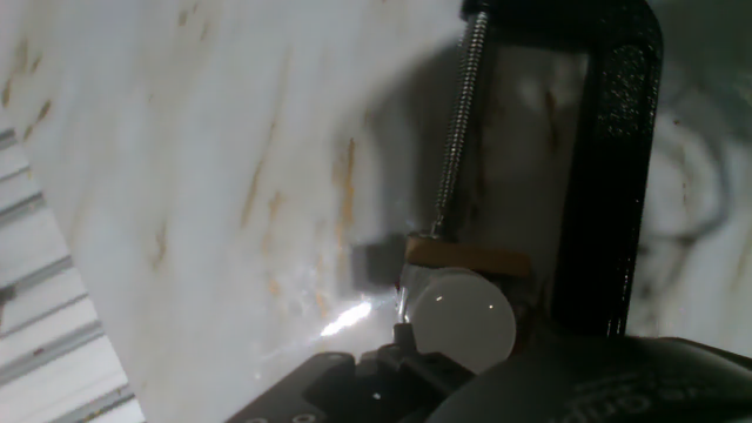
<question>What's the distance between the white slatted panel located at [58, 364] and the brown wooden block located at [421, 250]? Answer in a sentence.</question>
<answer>They're about 0.245 metres apart.</answer>
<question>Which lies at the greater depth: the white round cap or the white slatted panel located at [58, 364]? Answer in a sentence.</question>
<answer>I'd go with the white slatted panel.</answer>
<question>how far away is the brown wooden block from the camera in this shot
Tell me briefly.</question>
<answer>Estimated at 0.320 metres.</answer>
